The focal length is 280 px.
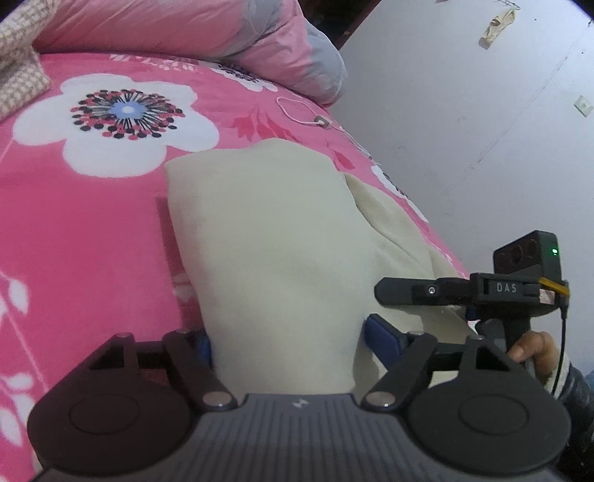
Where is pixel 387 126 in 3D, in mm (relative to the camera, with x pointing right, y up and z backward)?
(516, 758, -1446)

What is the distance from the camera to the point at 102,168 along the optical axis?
0.17 meters

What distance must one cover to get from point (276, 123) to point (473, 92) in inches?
50.18

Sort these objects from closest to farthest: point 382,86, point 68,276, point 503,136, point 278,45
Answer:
point 68,276
point 278,45
point 503,136
point 382,86

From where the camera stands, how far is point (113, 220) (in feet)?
0.50

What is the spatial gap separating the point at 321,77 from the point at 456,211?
3.047 feet

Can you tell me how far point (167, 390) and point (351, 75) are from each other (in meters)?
2.02

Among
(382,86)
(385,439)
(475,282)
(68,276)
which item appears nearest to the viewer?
(385,439)

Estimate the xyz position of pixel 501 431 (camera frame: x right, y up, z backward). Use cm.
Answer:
(4.6, -4.0, -4.1)

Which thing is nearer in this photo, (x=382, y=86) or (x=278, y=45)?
(x=278, y=45)

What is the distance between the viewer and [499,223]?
3.458 feet

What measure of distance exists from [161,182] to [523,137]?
4.748ft

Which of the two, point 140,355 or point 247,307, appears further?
point 247,307

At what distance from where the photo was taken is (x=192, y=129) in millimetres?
277

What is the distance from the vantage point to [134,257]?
14.6 centimetres

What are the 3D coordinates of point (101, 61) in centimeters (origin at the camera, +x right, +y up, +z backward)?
(-29.5, 28.9, -25.5)

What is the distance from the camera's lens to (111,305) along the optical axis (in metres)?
0.12

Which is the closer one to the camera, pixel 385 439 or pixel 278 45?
pixel 385 439

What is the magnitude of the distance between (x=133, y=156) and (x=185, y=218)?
0.12 metres

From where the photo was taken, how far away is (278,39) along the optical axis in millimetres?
537

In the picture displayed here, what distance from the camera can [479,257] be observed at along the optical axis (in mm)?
1141

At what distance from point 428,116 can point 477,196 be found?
0.51m

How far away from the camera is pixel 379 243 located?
0.19 meters
